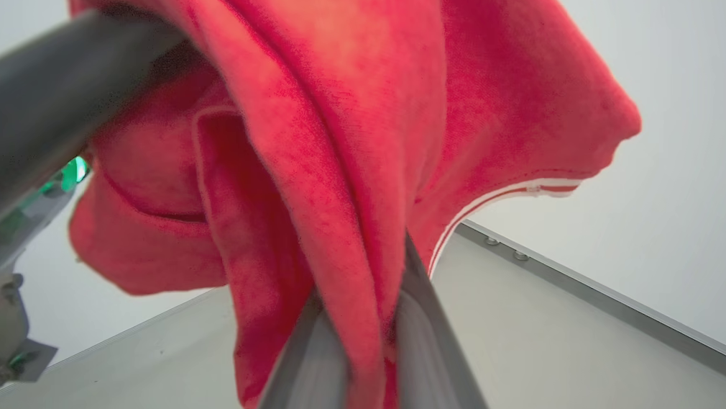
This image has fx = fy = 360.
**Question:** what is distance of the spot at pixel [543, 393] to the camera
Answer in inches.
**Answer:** 24.7

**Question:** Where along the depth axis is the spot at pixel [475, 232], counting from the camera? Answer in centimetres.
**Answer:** 96.9

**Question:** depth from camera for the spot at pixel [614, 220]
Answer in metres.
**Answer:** 0.653

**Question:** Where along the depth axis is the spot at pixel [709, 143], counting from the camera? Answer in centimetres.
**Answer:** 50.9

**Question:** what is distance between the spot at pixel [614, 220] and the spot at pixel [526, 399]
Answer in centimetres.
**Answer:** 36.1

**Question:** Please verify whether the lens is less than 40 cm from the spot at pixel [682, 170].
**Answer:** No

